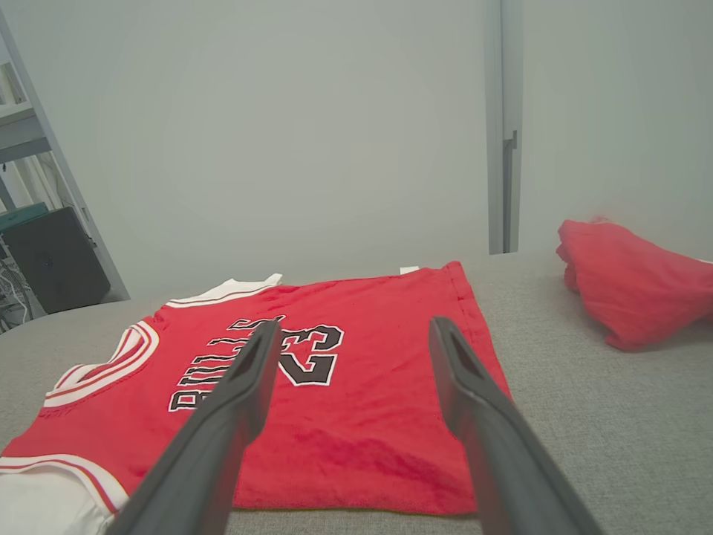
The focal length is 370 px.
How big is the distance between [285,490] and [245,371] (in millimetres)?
181

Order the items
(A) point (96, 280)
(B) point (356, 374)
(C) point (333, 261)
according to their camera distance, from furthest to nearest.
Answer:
(A) point (96, 280)
(C) point (333, 261)
(B) point (356, 374)

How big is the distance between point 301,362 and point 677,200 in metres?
0.856

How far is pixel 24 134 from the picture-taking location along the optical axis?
91.9cm

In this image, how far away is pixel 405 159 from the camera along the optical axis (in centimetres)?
78.4

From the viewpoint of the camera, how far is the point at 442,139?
0.763 m

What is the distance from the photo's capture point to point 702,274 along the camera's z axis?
11.58 inches

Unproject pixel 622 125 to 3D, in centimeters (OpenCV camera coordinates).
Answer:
(50.4, -27.0, 71.8)

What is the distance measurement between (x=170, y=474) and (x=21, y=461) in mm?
350

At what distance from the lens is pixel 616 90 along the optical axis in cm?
69.7

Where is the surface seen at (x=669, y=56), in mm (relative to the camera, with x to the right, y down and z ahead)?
(554, -375, 665)

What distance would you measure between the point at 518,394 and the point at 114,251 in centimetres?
101.7

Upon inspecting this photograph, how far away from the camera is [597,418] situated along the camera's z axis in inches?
9.43

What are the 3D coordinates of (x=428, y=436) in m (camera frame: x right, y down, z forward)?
(0.048, 0.115, 0.241)

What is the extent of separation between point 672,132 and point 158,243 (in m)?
1.135

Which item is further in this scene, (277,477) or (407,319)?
(407,319)

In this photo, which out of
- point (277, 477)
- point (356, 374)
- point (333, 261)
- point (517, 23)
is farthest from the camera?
point (333, 261)

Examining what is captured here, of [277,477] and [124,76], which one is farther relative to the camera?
[124,76]

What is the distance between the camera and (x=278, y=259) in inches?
35.53

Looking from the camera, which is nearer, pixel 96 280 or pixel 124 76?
pixel 124 76

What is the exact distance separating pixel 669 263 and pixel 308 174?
654 mm

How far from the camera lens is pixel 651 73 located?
2.232 ft

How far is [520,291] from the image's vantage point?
0.409 m
